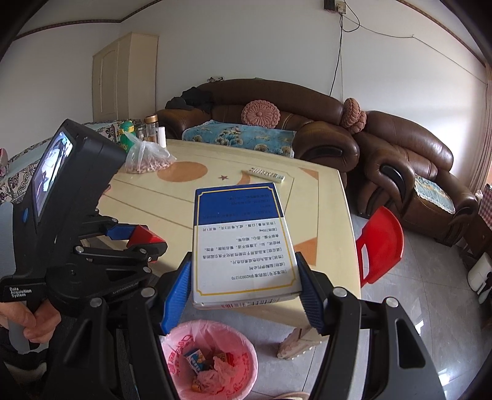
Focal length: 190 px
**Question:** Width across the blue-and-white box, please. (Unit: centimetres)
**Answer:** 6.0

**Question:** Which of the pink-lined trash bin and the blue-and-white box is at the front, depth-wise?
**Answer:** blue-and-white box

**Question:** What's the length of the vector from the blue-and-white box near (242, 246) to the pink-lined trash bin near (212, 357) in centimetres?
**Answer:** 66.7

